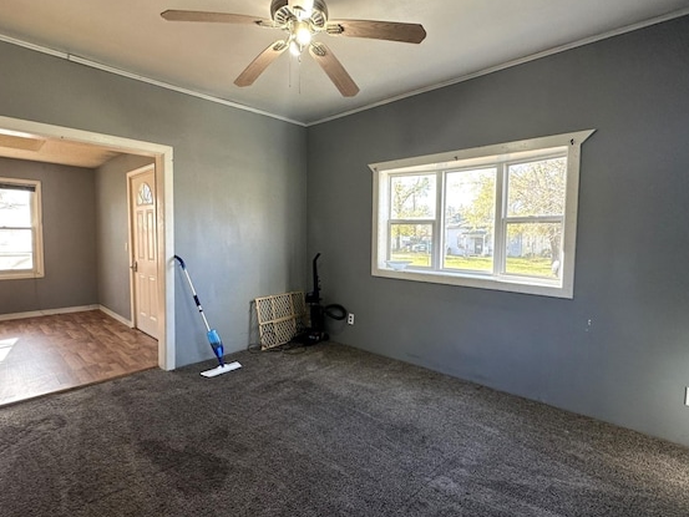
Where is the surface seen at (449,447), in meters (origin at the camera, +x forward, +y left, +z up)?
(2.36, -0.69, -1.24)

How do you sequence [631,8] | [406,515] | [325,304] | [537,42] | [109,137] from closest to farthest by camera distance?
[406,515] < [631,8] < [537,42] < [109,137] < [325,304]

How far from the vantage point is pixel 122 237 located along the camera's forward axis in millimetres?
5548

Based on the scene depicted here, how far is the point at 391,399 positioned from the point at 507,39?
296 centimetres

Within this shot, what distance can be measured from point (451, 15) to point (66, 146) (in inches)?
201

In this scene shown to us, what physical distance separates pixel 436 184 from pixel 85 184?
6180 mm

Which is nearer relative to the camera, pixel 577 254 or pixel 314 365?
pixel 577 254

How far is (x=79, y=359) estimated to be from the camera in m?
3.92

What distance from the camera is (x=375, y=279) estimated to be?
13.5ft

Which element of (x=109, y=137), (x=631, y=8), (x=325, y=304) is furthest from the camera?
(x=325, y=304)

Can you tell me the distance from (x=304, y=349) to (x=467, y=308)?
197 cm

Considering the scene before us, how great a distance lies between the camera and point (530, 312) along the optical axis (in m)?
2.98

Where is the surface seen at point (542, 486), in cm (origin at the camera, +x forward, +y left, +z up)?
(200, -111, -127)

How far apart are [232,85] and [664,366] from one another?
4223mm

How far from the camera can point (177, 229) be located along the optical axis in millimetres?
3631

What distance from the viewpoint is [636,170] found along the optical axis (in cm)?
245

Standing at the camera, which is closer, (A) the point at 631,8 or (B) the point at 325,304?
(A) the point at 631,8

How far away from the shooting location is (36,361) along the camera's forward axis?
383 centimetres

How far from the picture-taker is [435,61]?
2.95m

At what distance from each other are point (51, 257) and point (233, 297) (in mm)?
4184

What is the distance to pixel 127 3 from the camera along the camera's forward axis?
2245mm

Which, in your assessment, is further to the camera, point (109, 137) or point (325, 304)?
point (325, 304)

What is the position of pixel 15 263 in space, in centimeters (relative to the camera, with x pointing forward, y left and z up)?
(583, 529, -7)
